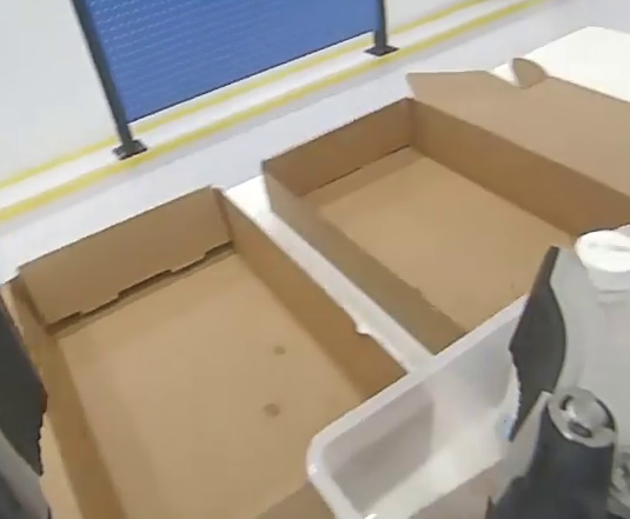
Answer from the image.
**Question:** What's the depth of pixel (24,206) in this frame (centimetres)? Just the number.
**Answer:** 216.3

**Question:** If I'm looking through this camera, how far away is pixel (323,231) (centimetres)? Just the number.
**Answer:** 53.4

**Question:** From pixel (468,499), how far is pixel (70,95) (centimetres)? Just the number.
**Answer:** 233.3

